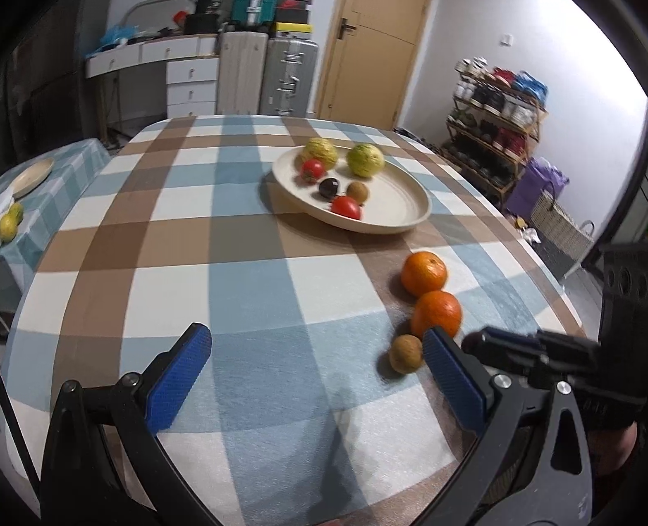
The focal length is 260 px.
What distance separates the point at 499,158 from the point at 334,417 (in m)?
1.924

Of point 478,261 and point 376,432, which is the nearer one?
point 376,432

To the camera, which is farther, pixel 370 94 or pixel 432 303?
pixel 370 94

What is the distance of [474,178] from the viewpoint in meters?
1.475

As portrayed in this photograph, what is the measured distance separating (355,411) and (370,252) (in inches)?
5.91

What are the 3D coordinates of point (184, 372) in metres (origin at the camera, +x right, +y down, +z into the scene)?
(-0.054, 0.043, 0.082)

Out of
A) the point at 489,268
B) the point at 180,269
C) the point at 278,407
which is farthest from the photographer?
the point at 489,268

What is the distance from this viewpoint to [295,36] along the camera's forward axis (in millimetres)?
1237

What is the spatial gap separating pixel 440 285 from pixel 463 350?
6.3cm

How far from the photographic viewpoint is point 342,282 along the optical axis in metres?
0.210

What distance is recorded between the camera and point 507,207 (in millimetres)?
1247

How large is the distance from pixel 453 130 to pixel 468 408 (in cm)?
220.9

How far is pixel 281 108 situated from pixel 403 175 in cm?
155.6

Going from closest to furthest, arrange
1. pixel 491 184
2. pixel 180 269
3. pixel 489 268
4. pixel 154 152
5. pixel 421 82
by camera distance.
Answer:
pixel 180 269, pixel 489 268, pixel 154 152, pixel 491 184, pixel 421 82

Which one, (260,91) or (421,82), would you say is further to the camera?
(421,82)

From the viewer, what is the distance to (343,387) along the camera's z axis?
0.147 metres

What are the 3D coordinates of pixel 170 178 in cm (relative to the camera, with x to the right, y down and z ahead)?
(-19.7, -10.7, 27.0)

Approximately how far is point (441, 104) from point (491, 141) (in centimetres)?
88.7

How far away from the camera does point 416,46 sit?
5.674 feet

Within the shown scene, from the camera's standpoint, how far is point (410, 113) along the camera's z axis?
2.259 m

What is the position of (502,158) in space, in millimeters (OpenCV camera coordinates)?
(1263, -710, 1350)

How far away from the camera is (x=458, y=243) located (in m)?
0.293

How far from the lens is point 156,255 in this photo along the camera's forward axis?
0.185m
